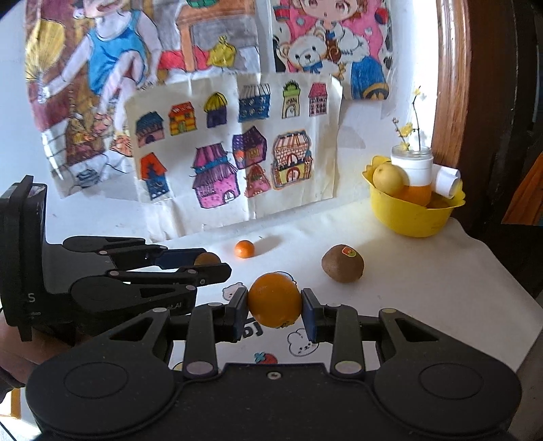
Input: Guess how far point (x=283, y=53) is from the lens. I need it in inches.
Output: 13.0 in.
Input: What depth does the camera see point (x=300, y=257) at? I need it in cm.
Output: 43.3 cm.
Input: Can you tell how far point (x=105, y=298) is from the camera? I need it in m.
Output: 0.120 m.
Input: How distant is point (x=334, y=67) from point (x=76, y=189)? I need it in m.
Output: 0.488 m.
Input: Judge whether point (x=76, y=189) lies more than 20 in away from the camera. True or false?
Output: False.
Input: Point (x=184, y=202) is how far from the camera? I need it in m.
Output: 0.415 m.
